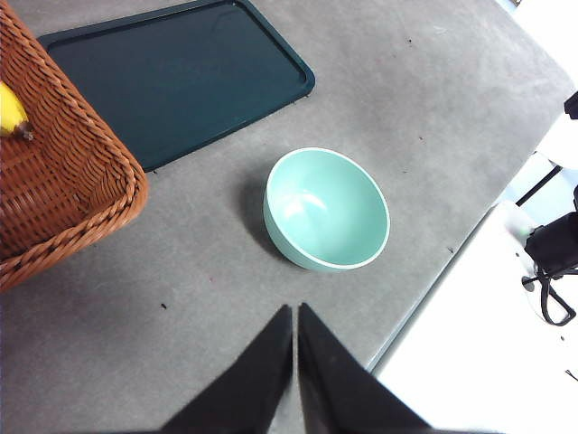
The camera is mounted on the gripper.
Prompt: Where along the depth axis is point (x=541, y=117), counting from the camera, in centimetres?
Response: 70.7 centimetres.

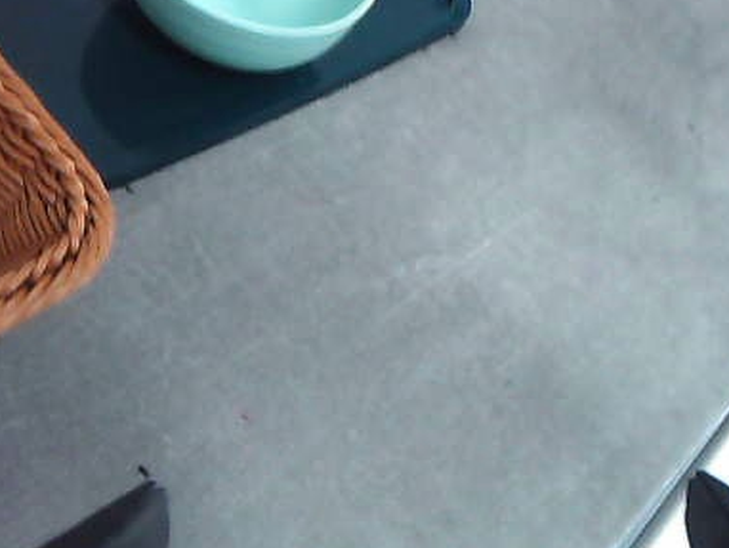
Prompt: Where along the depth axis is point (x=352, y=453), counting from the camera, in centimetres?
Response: 35.5 centimetres.

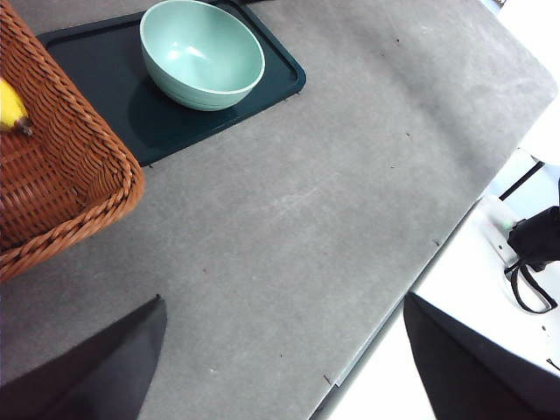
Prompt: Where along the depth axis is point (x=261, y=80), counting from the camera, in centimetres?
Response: 47.7 centimetres.

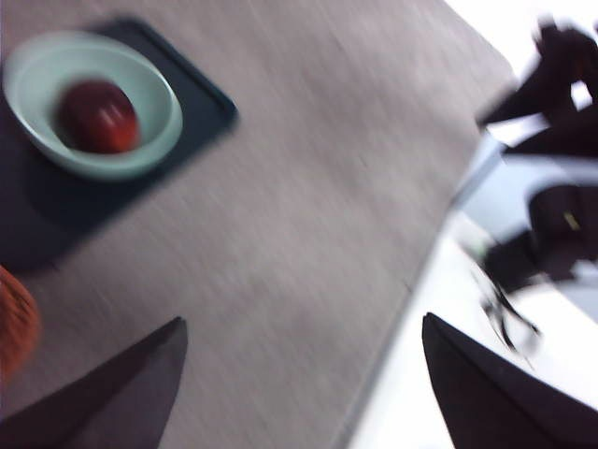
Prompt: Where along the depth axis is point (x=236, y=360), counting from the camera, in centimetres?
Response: 34.7 centimetres.

